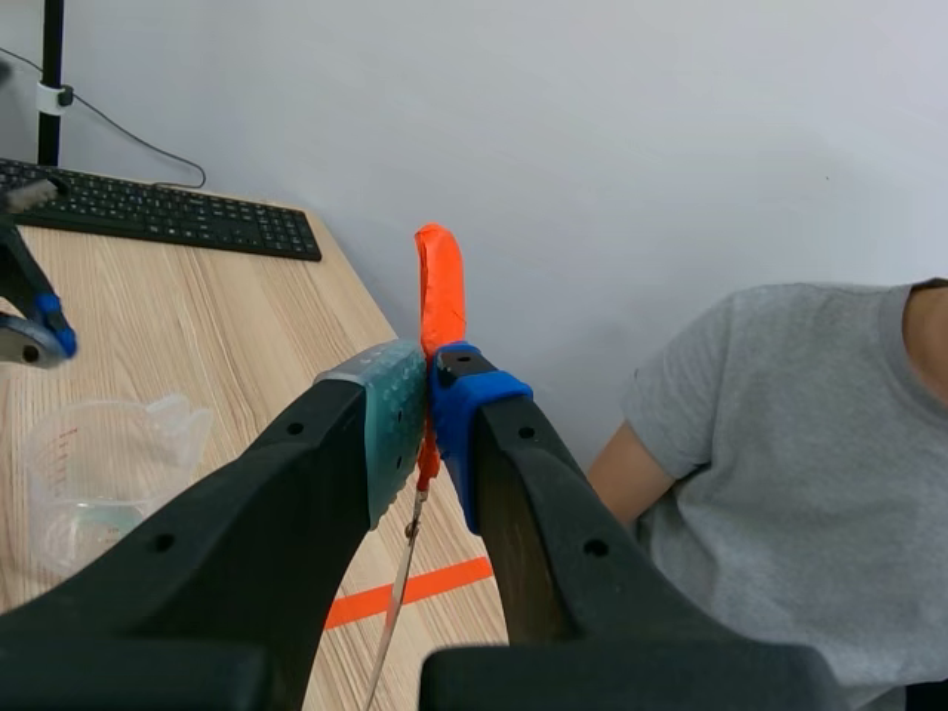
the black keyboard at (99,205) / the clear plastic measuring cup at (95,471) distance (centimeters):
42
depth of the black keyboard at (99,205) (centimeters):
68
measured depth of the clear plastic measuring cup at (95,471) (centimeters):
40
